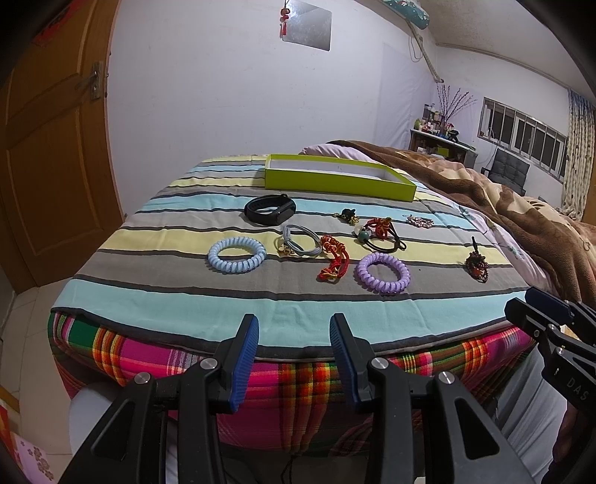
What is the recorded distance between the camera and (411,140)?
7.000 feet

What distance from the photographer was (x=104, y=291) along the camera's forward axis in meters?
0.152

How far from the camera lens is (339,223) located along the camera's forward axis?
0.940ft

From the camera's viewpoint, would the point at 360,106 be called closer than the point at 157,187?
No

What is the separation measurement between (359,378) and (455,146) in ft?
9.067

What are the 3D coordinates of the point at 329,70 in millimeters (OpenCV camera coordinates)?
(245, -1398, 1238)

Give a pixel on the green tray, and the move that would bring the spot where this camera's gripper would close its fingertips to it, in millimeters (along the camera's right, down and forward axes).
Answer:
[337,182], offset (69, -163, 230)

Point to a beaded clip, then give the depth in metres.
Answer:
(419, 222), 0.317 metres

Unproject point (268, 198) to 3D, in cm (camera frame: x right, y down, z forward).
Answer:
(-3.6, -8.4, 30.1)

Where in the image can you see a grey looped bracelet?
(300, 242)

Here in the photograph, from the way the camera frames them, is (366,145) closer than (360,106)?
Yes

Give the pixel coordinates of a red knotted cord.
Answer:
(336, 263)

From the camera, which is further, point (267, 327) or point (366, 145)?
point (366, 145)

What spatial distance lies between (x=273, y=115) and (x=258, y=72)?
327mm

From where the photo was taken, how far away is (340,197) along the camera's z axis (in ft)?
1.175

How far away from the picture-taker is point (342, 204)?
33.8 centimetres

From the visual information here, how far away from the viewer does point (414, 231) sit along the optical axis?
0.290 m

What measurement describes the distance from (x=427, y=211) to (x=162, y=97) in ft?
4.455

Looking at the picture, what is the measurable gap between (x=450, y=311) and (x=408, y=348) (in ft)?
0.236

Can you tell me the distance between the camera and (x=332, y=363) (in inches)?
5.09

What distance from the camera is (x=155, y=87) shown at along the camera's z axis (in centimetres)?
79.8

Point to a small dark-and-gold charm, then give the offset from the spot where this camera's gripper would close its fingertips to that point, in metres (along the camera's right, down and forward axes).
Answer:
(348, 216), offset (0.069, -0.092, 0.159)

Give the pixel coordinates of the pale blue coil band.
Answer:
(237,254)
